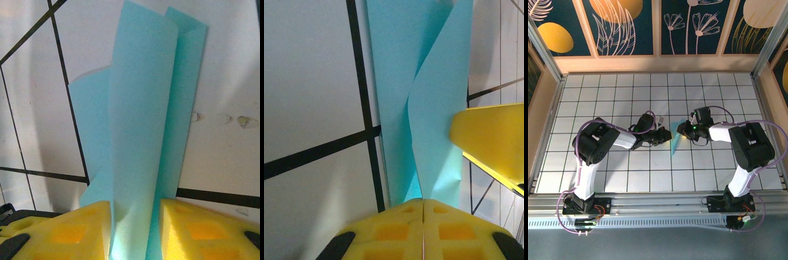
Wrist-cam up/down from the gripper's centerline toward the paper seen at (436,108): up
